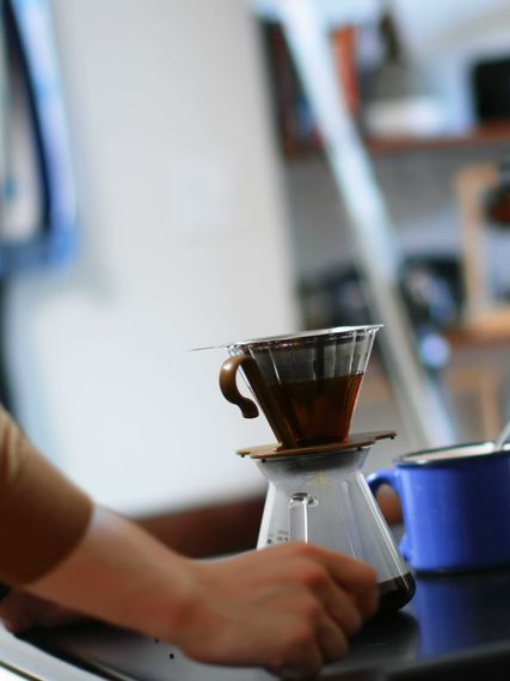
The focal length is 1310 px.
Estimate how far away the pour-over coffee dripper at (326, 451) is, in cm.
83.3
